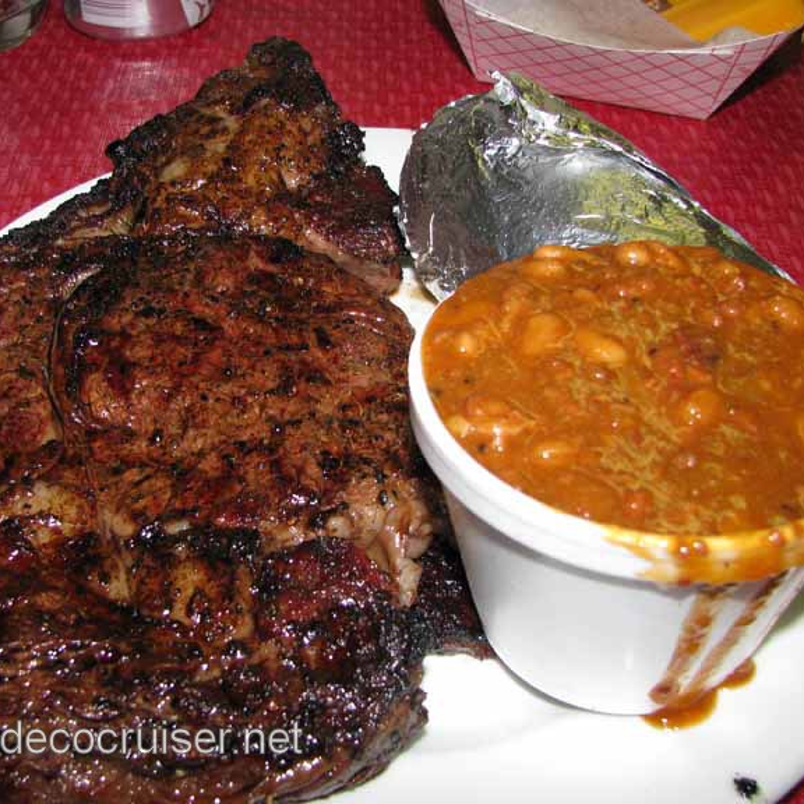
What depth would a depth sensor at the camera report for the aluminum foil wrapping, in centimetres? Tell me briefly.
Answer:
Roughly 40 centimeters.
